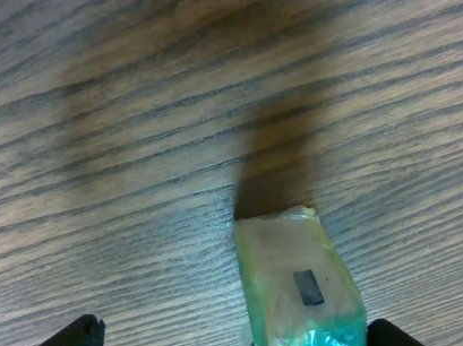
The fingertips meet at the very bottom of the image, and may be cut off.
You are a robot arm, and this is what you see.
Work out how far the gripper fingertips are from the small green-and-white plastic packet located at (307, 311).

20 mm

